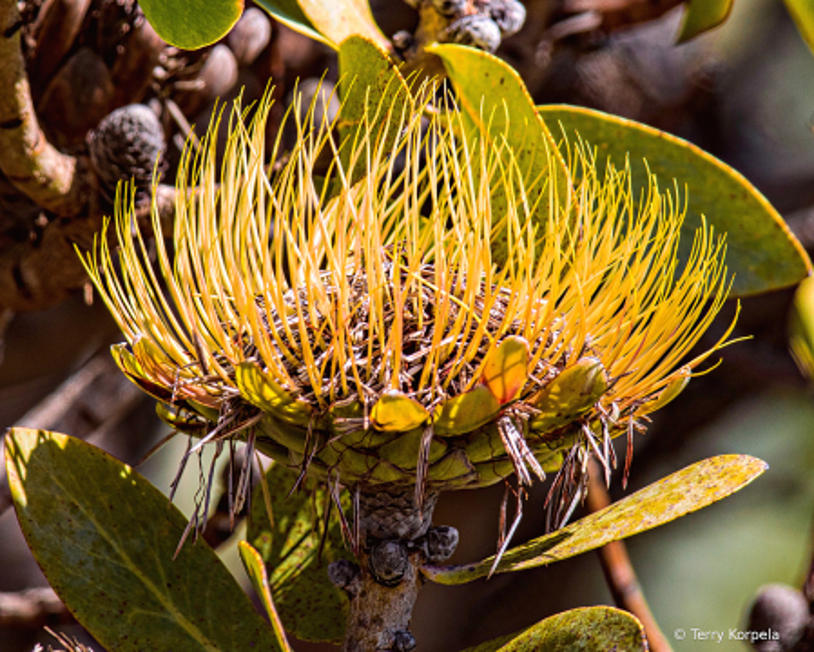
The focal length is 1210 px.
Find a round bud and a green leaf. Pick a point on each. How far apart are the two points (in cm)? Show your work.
Round bud: pixel (475, 33), depth ≈ 25.6 cm
Green leaf: pixel (622, 517), depth ≈ 20.5 cm
Gap in the image plane ≈ 9.7 cm
Depth gap = 25.6 − 20.5 = 5.1 cm
Total distance = √(gap in the image plane² + depth gap²) = √(9.7² + 5.1²) = 11.0 cm
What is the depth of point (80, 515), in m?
0.223
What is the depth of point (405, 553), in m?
0.212
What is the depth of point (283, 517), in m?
0.265
